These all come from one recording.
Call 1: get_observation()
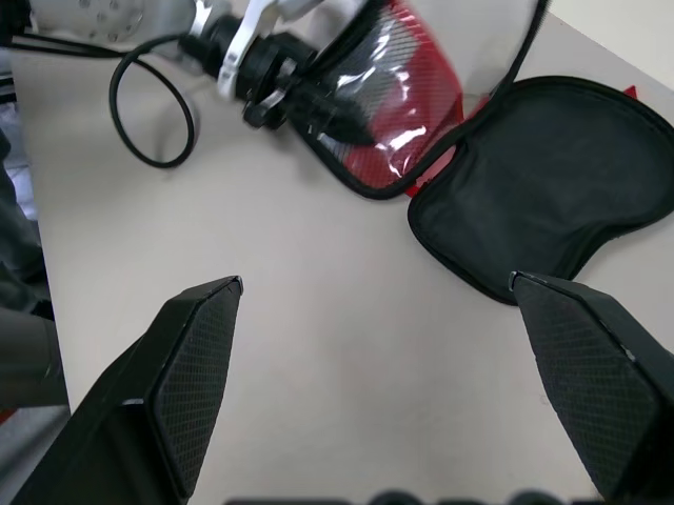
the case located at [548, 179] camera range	12.5 inches
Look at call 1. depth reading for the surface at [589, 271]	11.4 inches
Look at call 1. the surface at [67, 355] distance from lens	9.2 inches
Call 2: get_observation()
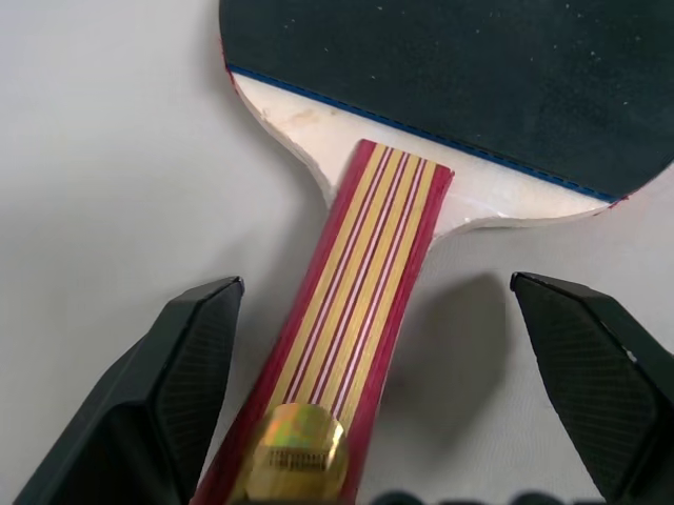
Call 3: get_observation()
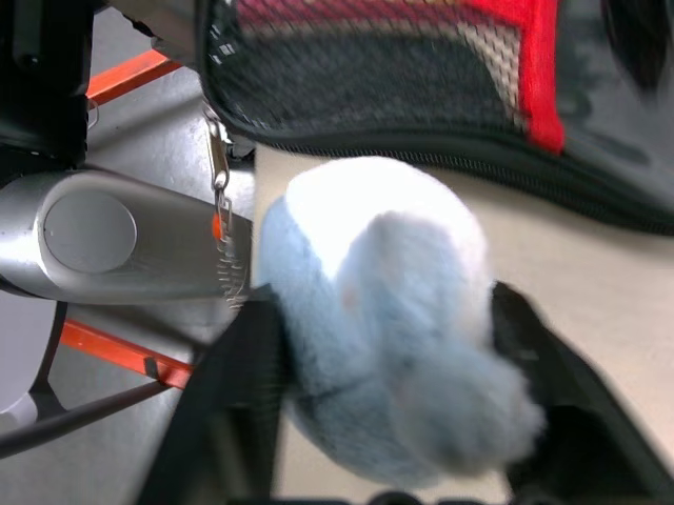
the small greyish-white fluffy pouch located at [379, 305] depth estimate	2.7 inches
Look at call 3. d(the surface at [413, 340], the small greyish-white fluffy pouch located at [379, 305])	0.3 inches
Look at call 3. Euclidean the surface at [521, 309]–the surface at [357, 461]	1.7 inches
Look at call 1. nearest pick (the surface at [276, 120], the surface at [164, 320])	the surface at [164, 320]
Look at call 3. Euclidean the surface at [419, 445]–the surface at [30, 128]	11.9 inches
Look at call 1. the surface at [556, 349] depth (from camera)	3.3 inches
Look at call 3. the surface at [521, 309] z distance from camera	3.1 inches
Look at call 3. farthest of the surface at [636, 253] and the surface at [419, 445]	the surface at [636, 253]
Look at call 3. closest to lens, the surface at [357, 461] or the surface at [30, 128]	the surface at [357, 461]
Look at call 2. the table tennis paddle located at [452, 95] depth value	4.8 inches
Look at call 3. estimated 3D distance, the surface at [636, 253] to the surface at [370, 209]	5.6 inches
